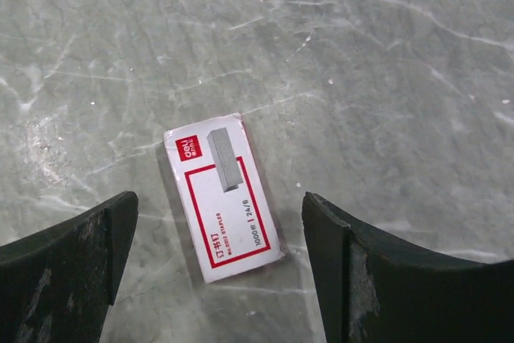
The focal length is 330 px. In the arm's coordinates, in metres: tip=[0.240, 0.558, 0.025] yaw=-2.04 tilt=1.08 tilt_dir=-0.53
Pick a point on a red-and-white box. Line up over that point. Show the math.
Red-and-white box: at (232, 230)
Spot straight below the gripper: (218, 201)
Offset right in the image ≈ 0.007 m
Offset up in the image ≈ -0.013 m
Image right, in the arm's axes = (cos(yaw), sin(yaw)) = (cos(-2.04), sin(-2.04)) = (-0.452, -0.892)
Image up, in the arm's axes = (-sin(yaw), cos(yaw)) = (0.892, -0.452)
Move = offset right × image right + offset up × image up = 0.007 × (-0.452, -0.892) + (-0.013) × (0.892, -0.452) = (-0.015, 0.000) m
Target = tip + move = (0.240, 0.558) + (-0.015, 0.000) = (0.225, 0.558) m
Length of the move = √((-0.015)² + 0.000²) = 0.015 m
Lined up already (within 0.02 m)? 0.015 < 0.02, so yes
